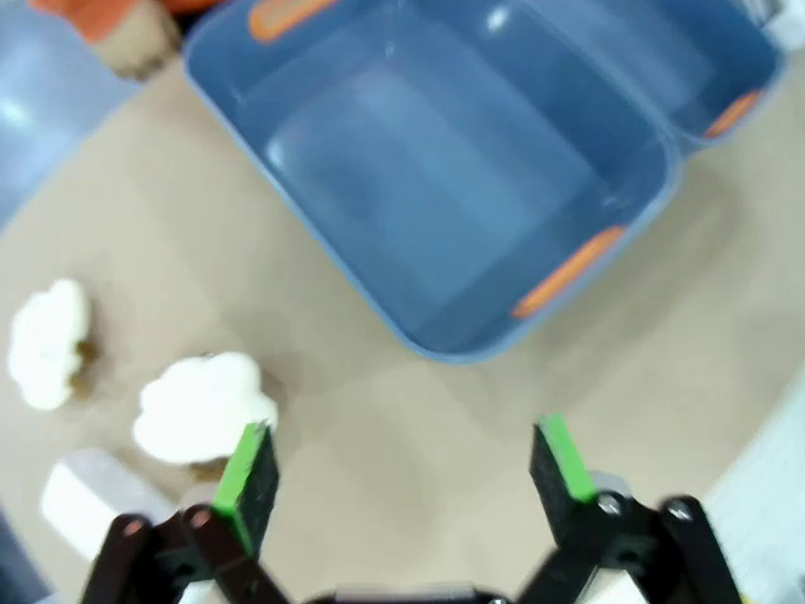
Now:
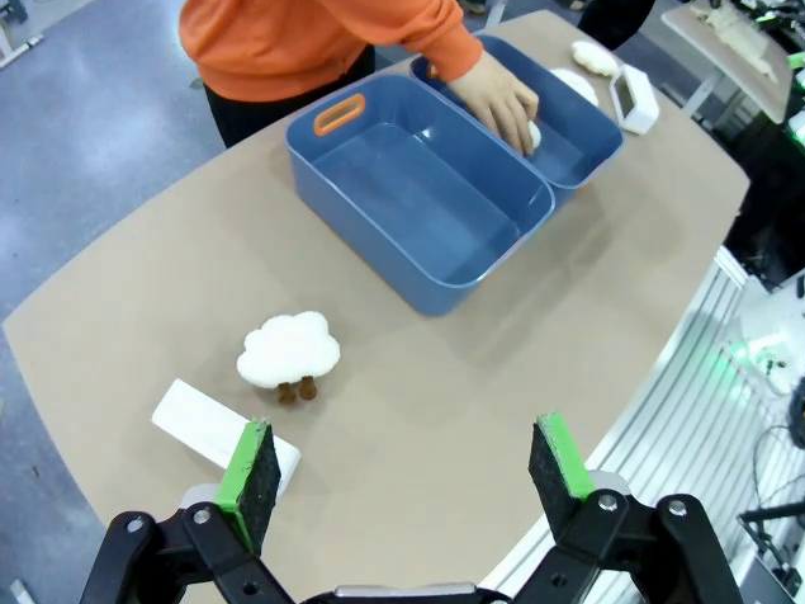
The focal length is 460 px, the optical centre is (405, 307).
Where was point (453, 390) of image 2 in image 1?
[459, 472]
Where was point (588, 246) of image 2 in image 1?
[712, 227]
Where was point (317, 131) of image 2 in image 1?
[258, 31]
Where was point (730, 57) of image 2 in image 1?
out of view
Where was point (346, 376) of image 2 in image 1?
[294, 442]
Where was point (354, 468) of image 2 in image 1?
[303, 567]
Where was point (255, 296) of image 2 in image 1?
[174, 306]
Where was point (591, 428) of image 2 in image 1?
hidden
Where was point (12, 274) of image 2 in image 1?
hidden
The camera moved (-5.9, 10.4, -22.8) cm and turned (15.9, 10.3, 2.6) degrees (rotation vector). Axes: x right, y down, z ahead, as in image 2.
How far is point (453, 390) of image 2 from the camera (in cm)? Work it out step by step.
In image 1: (459, 472)
Lens distortion: small
With the camera's turn undone = (459, 472) rotated by (-15.9, -10.3, -2.6) degrees = (389, 634)
Disparity in y = 634 - 390 = 244 px
Pixels from centre = 634 - 307 = 327 px
Depth = (focal length * move down - pixels from centre * move ahead) / disparity = (460 * 10.4 - 327 * (-22.8)) / 244 = (4784 - (-7455.6)) / 244 = 12239.6 / 244 = 50.2 cm
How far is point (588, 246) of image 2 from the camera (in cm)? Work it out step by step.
In image 1: (712, 227)
Lens distortion: too large to triangulate
Depth by eye ≈ 60.0 cm
